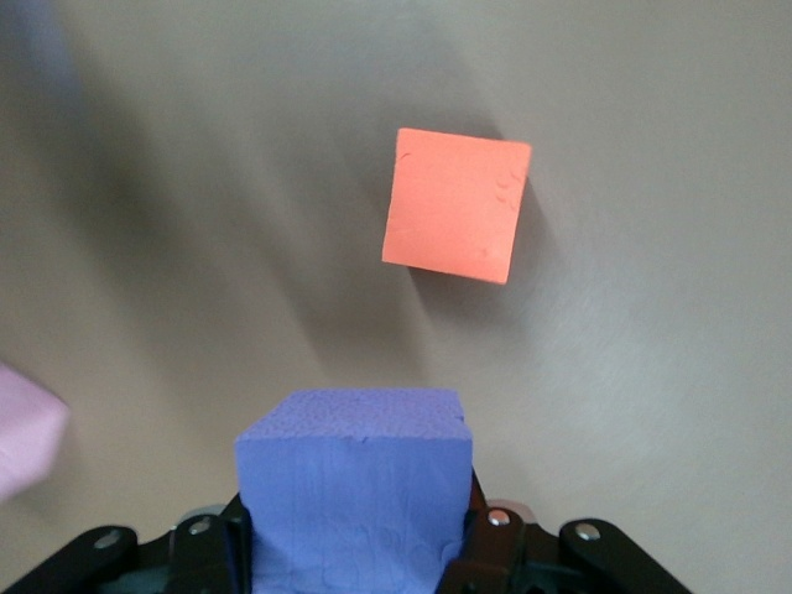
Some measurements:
From the camera's viewpoint, the farther of the pink block at (34,417) and the orange block at (458,185) is the pink block.
Measured across, the orange block at (458,185) comes to 57 mm.
The distance from the purple block at (355,475) to the pink block at (34,417) is 320 mm.
The distance from the camera to the purple block at (355,475) is 116 mm.
